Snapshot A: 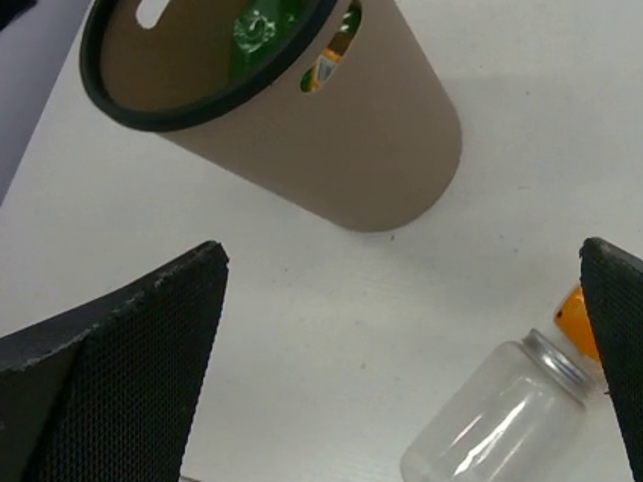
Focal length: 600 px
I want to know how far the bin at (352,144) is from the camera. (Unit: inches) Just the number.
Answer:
15.4
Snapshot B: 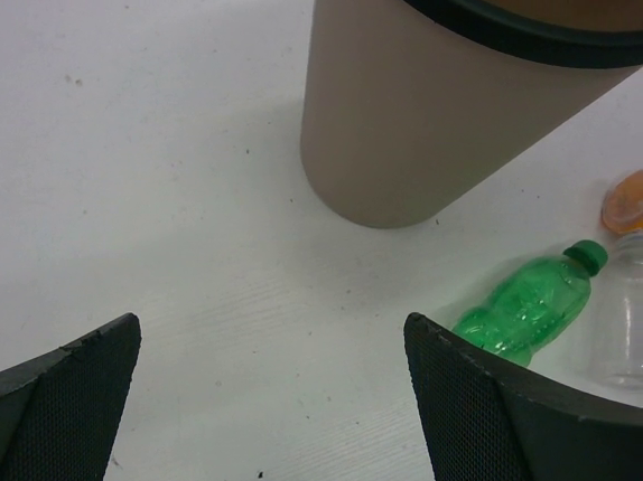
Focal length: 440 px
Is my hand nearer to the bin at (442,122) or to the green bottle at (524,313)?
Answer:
bin
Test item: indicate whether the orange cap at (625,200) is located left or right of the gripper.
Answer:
right
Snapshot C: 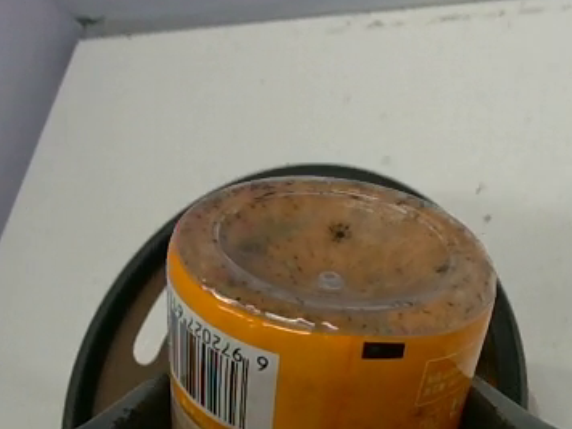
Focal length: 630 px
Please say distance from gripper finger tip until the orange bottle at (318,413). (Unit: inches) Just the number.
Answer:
1.8
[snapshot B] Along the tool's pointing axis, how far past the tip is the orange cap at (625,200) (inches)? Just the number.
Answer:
9.4
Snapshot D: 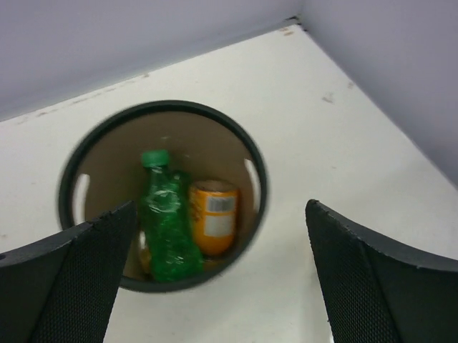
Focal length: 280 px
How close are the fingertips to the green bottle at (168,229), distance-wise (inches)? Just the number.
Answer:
7.0
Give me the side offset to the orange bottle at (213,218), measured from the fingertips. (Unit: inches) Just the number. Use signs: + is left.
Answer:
0.6
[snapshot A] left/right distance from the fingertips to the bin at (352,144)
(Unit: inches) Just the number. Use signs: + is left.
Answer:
1.4
